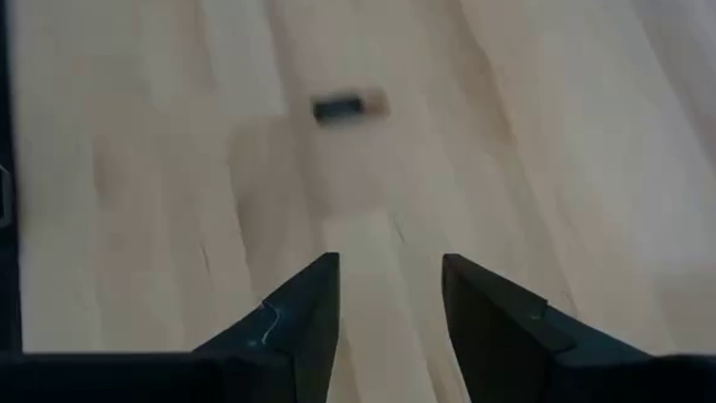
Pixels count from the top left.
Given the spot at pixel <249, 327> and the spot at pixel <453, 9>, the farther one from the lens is the spot at pixel <453, 9>.
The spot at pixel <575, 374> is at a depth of 5.2 centimeters.
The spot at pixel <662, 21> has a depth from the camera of 27.1 centimeters.
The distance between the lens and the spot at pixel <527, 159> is 25.4 centimeters.
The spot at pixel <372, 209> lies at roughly 25.3 centimeters from the camera.
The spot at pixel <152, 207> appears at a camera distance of 26.2 centimeters.
